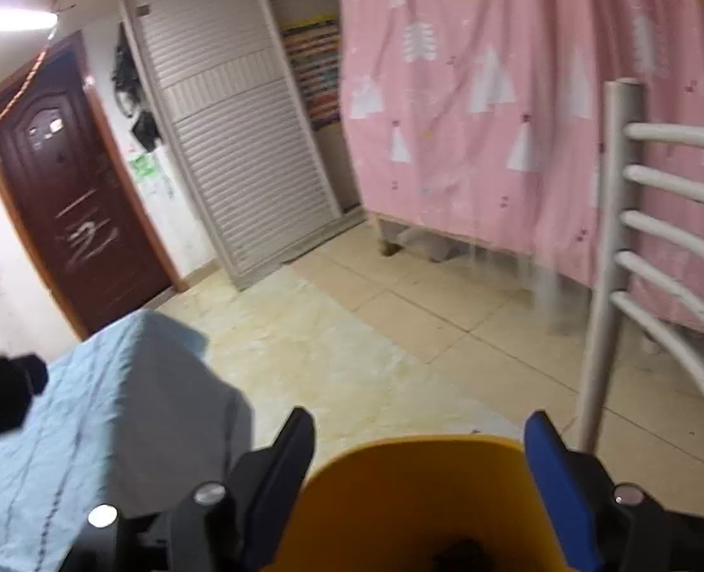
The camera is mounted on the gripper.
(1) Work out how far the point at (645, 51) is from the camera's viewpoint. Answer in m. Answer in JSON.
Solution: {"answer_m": 0.601}
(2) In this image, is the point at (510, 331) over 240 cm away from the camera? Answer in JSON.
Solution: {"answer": false}
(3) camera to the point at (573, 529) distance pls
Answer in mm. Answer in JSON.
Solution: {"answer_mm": 61}
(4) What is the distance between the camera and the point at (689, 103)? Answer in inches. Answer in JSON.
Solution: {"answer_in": 22.5}
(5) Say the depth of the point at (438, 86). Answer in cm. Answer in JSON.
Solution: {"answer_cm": 120.2}
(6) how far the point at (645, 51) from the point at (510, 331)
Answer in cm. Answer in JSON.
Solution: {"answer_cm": 96.7}
